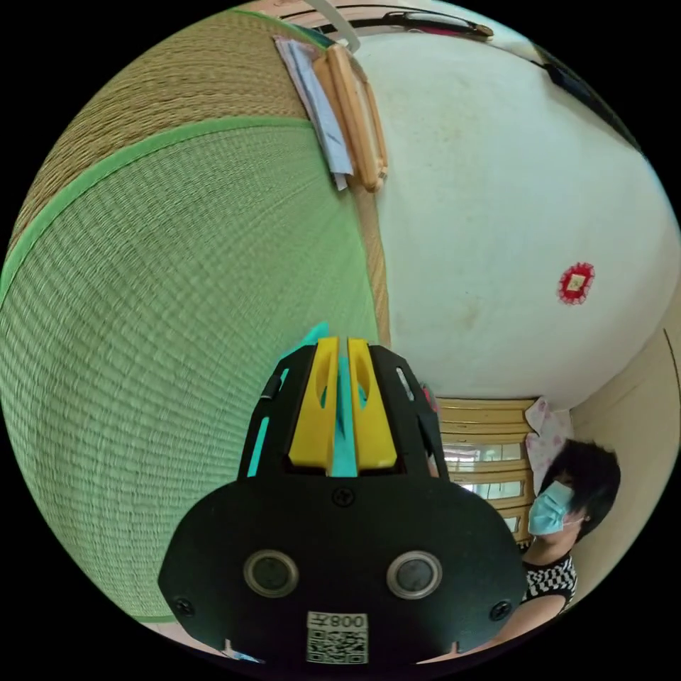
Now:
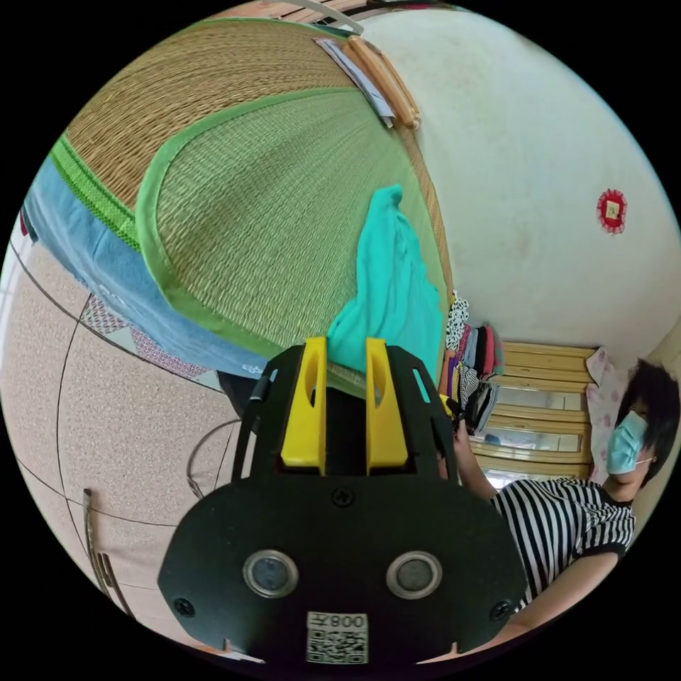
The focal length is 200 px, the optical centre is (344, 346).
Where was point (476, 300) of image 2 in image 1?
[414, 364]
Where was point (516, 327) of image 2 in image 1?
[452, 387]
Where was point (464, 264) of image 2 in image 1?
[405, 332]
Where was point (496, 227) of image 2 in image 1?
[444, 299]
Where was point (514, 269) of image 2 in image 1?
[455, 338]
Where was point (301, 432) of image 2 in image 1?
moved
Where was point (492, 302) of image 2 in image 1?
[430, 366]
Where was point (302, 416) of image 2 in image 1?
moved
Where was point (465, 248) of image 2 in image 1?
[409, 317]
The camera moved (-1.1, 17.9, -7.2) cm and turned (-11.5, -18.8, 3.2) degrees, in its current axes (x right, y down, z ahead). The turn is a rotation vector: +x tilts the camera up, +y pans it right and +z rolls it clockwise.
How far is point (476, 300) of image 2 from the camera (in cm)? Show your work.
Match in image 1: (414, 364)
Lens distortion: too large to triangulate
Estimated depth: about 137.3 cm
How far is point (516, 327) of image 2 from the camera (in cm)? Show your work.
Match in image 1: (452, 387)
Lens distortion: too large to triangulate
Estimated depth: about 140.7 cm
